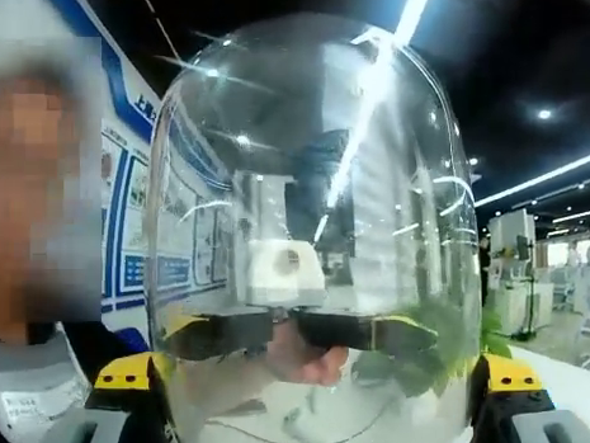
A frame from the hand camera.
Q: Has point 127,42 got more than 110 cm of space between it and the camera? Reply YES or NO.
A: YES
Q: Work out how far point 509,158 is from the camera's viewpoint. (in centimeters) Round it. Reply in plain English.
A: Estimated at 275 cm.
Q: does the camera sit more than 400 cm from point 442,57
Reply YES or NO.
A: NO
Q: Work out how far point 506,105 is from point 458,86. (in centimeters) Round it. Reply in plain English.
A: About 63 cm, straight-line.
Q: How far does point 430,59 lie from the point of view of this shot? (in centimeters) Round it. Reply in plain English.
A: 183 cm from the camera.
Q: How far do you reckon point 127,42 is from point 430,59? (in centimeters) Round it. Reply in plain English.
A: Somewhere around 255 cm.
